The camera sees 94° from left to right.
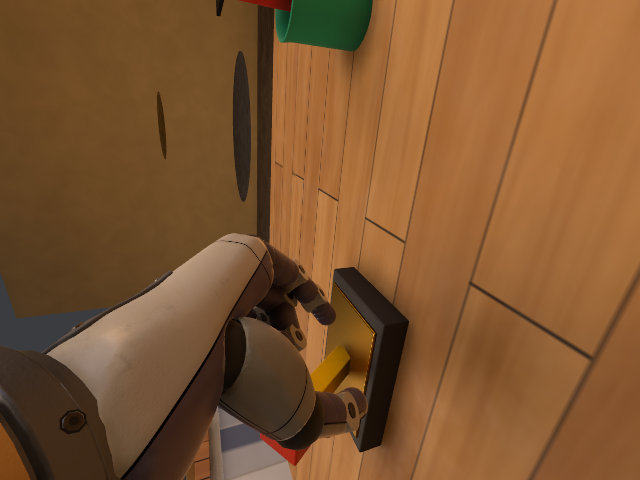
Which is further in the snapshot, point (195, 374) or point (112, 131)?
point (112, 131)

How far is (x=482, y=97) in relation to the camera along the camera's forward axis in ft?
0.66

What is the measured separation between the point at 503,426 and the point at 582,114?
198 mm

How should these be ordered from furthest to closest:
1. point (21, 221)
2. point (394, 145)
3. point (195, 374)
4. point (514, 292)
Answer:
point (21, 221)
point (394, 145)
point (514, 292)
point (195, 374)

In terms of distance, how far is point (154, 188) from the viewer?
16.240ft

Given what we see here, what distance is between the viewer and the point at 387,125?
30.6 cm

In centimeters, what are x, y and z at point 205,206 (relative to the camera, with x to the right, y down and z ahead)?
(-205.8, -60.2, 534.7)

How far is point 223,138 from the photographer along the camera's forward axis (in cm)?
504.4

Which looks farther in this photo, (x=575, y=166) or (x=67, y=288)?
(x=67, y=288)

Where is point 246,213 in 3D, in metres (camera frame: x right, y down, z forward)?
(-1.399, -0.504, 5.661)

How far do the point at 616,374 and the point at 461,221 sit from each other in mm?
119

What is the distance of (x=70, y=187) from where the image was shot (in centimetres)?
453.8

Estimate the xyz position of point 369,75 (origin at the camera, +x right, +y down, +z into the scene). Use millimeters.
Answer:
(55, -183, 331)

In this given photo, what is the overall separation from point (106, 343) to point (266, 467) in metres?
1.62

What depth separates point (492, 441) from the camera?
211 mm

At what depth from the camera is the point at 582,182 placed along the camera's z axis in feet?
0.50

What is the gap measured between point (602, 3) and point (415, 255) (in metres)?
0.19

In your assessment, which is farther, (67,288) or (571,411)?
(67,288)

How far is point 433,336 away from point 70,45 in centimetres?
571.8

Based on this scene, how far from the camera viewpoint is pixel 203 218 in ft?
17.75

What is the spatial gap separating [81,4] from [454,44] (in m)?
5.66

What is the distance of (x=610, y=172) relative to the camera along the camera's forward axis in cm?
14.2

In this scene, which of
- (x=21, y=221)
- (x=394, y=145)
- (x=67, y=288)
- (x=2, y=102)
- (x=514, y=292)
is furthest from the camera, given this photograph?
(x=67, y=288)
